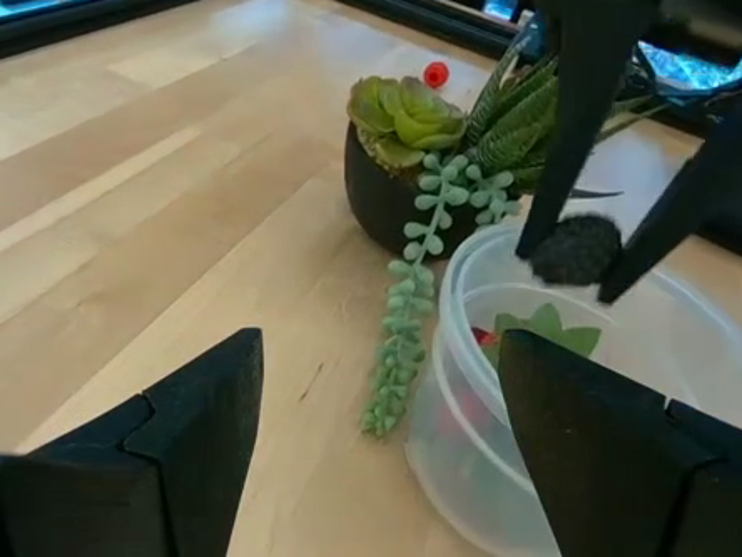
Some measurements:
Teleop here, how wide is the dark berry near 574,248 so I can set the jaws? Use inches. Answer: approx. 0.8 inches
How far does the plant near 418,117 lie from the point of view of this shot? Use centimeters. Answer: approx. 27.3 centimeters
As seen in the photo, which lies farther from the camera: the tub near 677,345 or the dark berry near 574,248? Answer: the tub
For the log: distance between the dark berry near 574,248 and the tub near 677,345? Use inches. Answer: approx. 2.8 inches
